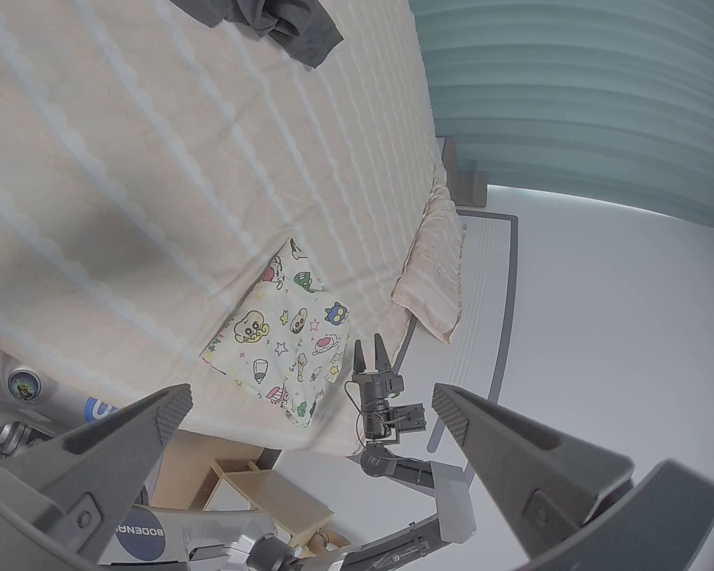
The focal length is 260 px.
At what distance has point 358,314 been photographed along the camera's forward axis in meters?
0.669

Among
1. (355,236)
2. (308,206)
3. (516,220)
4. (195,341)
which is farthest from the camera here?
(516,220)

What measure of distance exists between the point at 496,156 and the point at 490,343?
47.73 inches

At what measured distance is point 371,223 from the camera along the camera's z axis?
63.4 centimetres

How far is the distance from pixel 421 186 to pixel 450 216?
0.282m

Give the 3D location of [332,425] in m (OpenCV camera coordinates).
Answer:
(-0.059, 0.405, 0.696)

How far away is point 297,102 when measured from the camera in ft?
1.070

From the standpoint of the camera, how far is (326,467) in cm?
101.1

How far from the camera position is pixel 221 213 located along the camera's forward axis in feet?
0.863

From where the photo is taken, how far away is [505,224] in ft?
4.683

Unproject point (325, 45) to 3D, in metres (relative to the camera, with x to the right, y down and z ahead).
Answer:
(-0.033, -0.376, 0.304)

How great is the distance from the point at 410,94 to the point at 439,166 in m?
0.517

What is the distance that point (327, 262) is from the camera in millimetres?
491

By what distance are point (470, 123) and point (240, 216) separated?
1.636 meters

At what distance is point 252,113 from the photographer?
26.3 cm

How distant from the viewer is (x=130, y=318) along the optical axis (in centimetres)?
18.9

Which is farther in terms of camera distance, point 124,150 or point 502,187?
point 502,187

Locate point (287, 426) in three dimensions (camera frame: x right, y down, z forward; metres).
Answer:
(-0.136, 0.298, 0.491)

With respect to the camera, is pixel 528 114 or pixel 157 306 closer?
pixel 157 306

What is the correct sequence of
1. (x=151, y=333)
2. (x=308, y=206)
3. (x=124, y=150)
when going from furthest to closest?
(x=308, y=206) > (x=151, y=333) > (x=124, y=150)

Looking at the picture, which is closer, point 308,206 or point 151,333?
point 151,333

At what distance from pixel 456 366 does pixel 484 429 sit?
111.4 cm

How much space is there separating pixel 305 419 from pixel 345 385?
0.801ft
